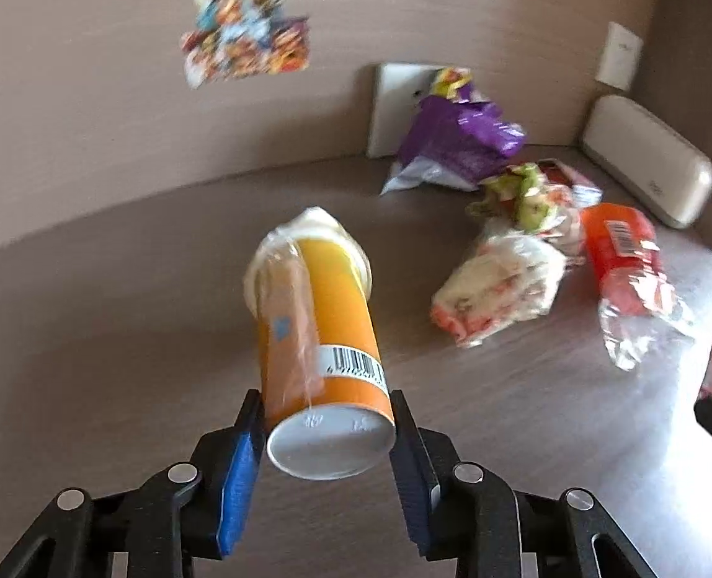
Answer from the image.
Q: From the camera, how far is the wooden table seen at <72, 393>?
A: Its depth is about 14.6 cm.
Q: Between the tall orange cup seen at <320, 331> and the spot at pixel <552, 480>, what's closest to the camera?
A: The tall orange cup seen at <320, 331> is nearer the lens.
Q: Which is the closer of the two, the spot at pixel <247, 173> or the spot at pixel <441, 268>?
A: The nearer one is the spot at pixel <441, 268>.
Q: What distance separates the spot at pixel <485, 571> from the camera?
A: It's about 4.8 cm away.
